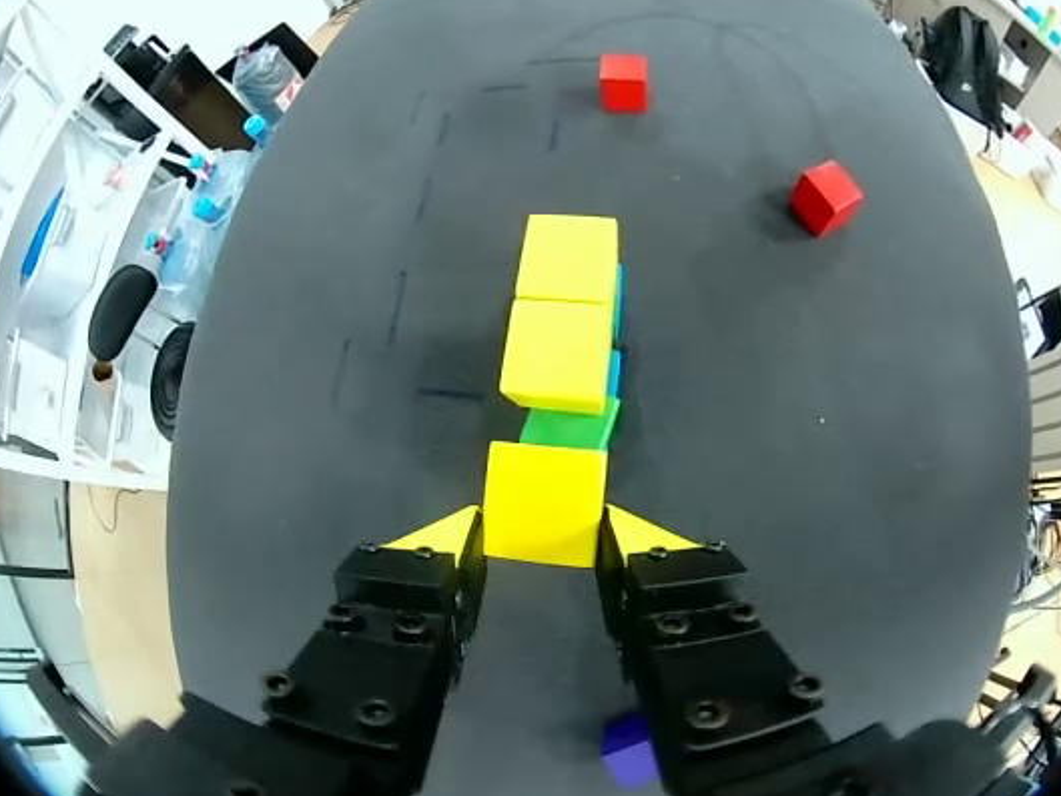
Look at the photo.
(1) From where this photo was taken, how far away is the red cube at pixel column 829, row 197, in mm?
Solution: 183
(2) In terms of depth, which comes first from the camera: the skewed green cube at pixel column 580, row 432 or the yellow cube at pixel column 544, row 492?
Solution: yellow cube
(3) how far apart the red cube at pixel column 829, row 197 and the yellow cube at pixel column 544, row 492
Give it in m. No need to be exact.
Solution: 0.22
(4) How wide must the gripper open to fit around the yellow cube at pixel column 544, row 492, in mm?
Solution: 29
